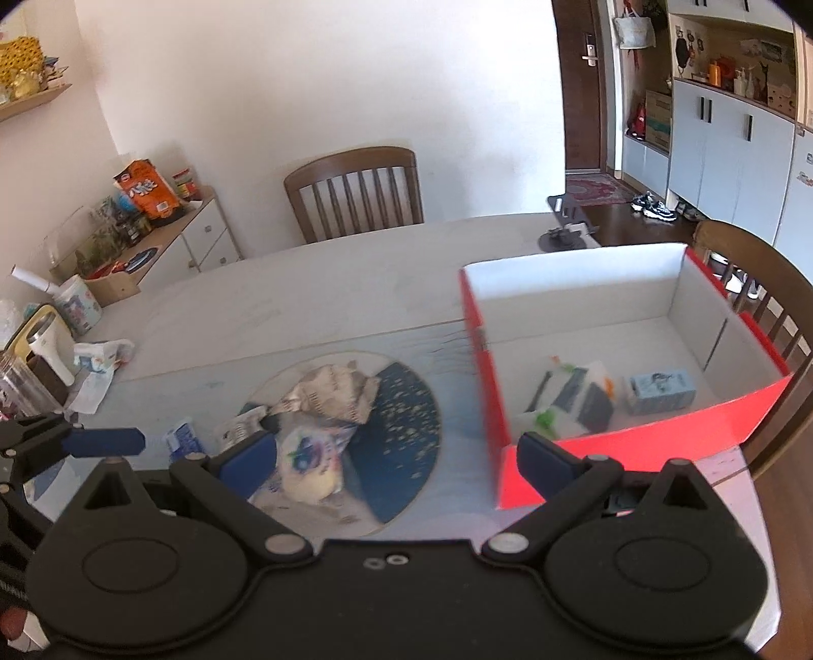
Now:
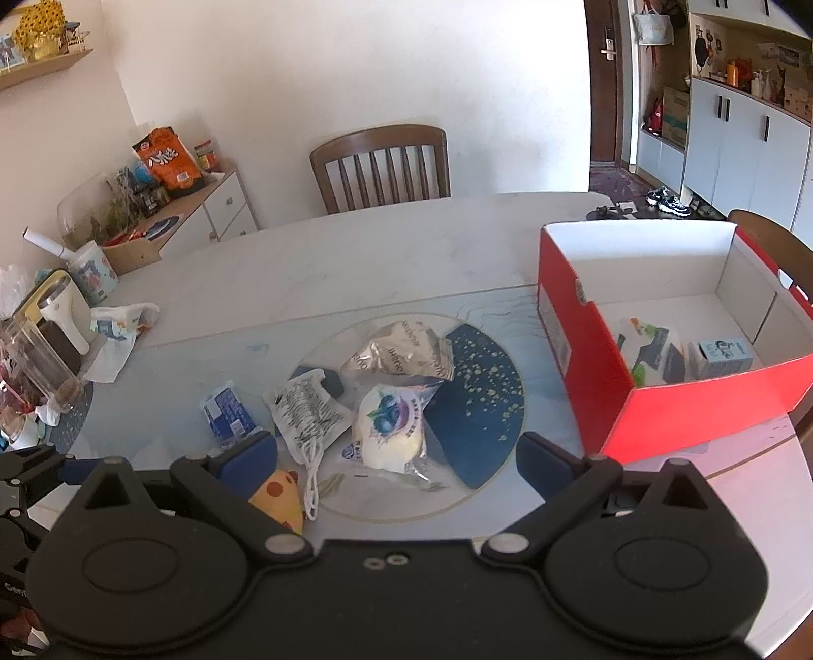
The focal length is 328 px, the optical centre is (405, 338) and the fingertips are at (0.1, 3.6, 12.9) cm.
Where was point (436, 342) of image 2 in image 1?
[360, 383]
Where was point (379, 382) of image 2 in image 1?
[300, 424]
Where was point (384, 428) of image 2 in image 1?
[301, 466]
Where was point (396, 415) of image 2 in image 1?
[311, 455]
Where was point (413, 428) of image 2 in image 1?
[326, 468]
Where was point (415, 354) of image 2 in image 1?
[335, 398]
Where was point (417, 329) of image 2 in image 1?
[341, 373]
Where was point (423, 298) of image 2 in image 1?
[362, 335]
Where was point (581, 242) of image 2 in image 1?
[501, 280]
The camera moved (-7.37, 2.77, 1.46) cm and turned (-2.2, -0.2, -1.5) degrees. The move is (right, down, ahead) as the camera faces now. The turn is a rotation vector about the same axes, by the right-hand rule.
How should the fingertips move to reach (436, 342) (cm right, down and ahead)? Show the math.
Same point in image 1: (360, 383)
Lens distortion: small
Without the rotation = (360, 383) rotated by (2.2, 0.2, 1.5) degrees = (360, 369)
Shift in x = 360 − 436 = -76 px
Pixels from centre = 360 − 405 = -45 px
Depth = (focal length × move right − pixels from centre × move ahead) / shift = (328 × (-7.37) − (-45) × 1.46) / (-76) = (-2417.36 − (-65.7)) / (-76) = -2351.66 / (-76) = 30.9 cm
Right of the camera = (x − centre x) × depth / focal length = (436 − 405) × 30.9 / 328 = 2.9 cm
Down from the camera = (y − centre y) × depth / focal length = (342 − 338) × 30.9 / 328 = 0.4 cm
Offset = (right, down, depth) − fingertips = (2.9, 0.4, 30.9) − (0.1, 3.6, 12.9) = (2.8, -3.2, 18.0) cm
Is that point where the fingertips would close? no
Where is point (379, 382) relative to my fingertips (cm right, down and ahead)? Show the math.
Same point in image 1: (300, 424)
Lens distortion: too large to triangulate
Depth by eye ≈ 28.8 cm
Right of the camera = (x − centre x) × depth / focal length = (379 − 405) × 28.8 / 328 = -2.3 cm
Down from the camera = (y − centre y) × depth / focal length = (382 − 338) × 28.8 / 328 = 3.9 cm
Offset = (right, down, depth) − fingertips = (-2.3, 3.9, 28.8) − (0.1, 3.6, 12.9) = (-2.4, 0.3, 15.9) cm
Is that point where the fingertips would close? no
